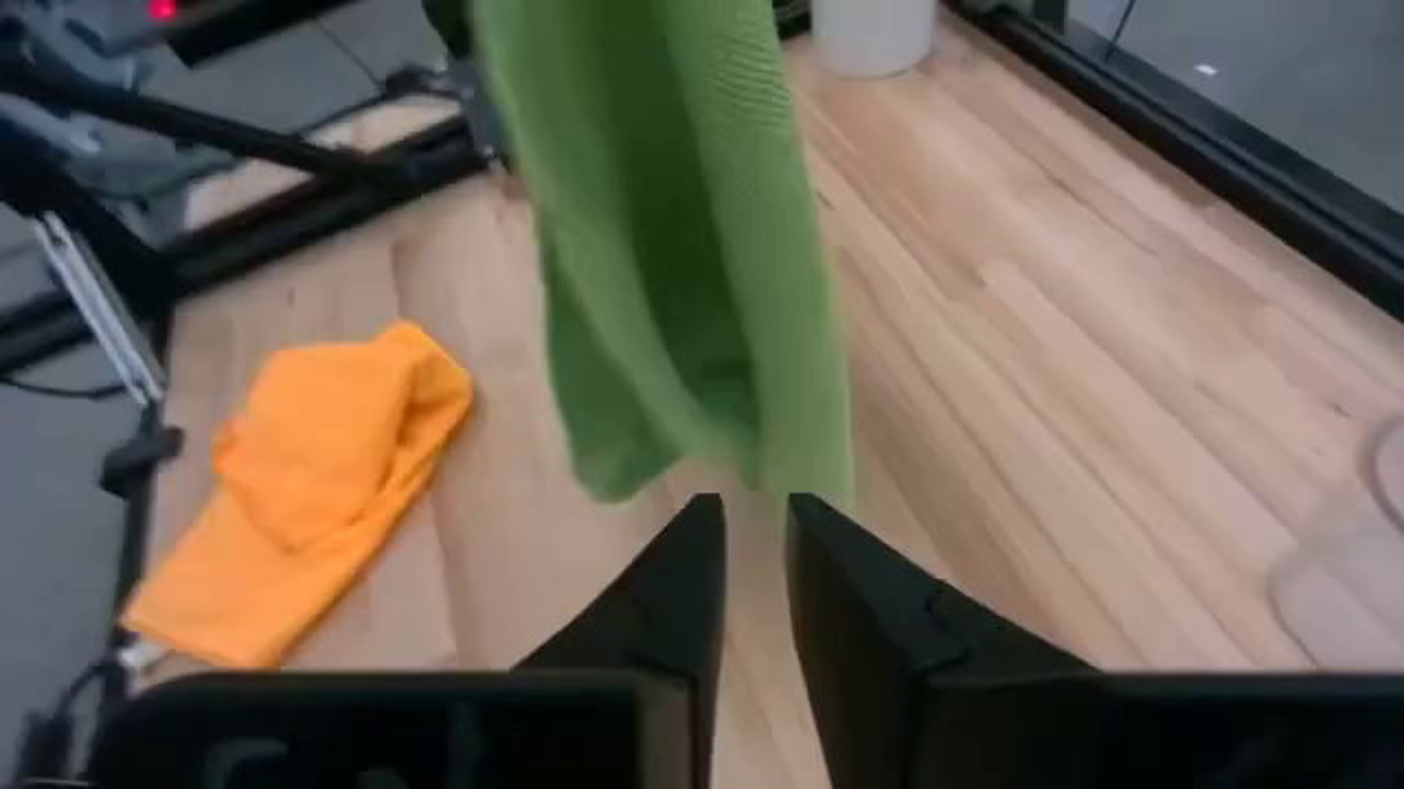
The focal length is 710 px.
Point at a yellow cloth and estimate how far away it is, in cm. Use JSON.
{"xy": [330, 448], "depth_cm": 43.9}
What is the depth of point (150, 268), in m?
0.594
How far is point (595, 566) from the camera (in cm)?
39.3
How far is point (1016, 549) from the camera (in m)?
0.351
